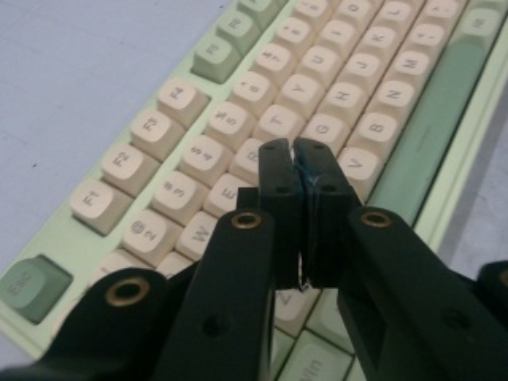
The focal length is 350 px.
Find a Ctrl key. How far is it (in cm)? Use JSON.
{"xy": [30, 288], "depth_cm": 12.1}
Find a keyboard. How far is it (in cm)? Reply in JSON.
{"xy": [375, 76], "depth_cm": 15.1}
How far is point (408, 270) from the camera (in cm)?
6.2
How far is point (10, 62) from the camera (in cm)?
24.3
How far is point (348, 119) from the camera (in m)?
0.144
